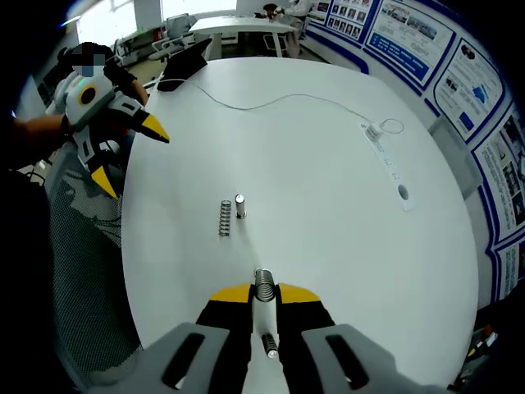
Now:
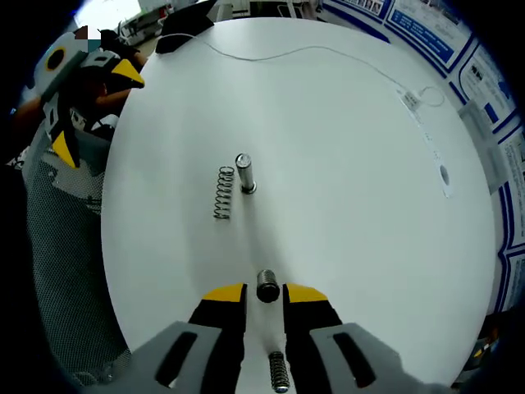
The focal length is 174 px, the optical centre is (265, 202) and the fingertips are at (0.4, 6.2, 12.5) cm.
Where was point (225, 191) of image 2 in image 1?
[226, 217]
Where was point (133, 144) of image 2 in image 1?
[147, 178]
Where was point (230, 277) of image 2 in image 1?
[231, 279]
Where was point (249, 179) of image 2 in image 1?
[242, 209]
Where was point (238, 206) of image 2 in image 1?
[235, 227]
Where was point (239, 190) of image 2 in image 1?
[235, 216]
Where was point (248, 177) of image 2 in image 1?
[242, 208]
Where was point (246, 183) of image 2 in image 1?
[240, 212]
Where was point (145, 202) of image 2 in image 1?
[162, 224]
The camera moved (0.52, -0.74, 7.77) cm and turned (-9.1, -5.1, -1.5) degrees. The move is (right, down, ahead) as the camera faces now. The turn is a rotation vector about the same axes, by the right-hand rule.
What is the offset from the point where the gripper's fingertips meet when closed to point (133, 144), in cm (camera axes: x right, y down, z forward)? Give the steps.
Match in image 1: (147, 178)
Lens distortion: too large to triangulate
Depth ≈ 19.1 cm
Right of the camera ≈ -19.5 cm
Down from the camera ≈ -8.6 cm
From the fingertips = (right, down, depth) − fingertips = (-19.5, -8.6, 19.1) − (0.4, 6.2, 12.5) = (-19.9, -14.8, 6.6) cm
Would closing now pinch that exact spot? no
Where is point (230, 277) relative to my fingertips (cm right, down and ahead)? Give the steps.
Match in image 1: (231, 279)
Lens distortion: small
Without the rotation = (231, 279) rotated by (9.1, 5.1, 1.5) degrees = (247, 246)
Parallax in y = 246 − 277 = -31 px
Pixels from centre = 246 − 202 = 44 px
Depth = (focal length × move down − pixels from centre × move ahead) / parallax = (174 × (-0.74) − 44 × 7.77) / (-31) = (-128.76 − 341.88) / (-31) = -470.64 / (-31) = 15.2 cm
Right of the camera ≈ -3.4 cm
Down from the camera ≈ 7.1 cm
From the fingertips = (right, down, depth) − fingertips = (-3.4, 7.1, 15.2) − (0.4, 6.2, 12.5) = (-3.8, 0.9, 2.7) cm
Would closing now pinch that exact spot? no
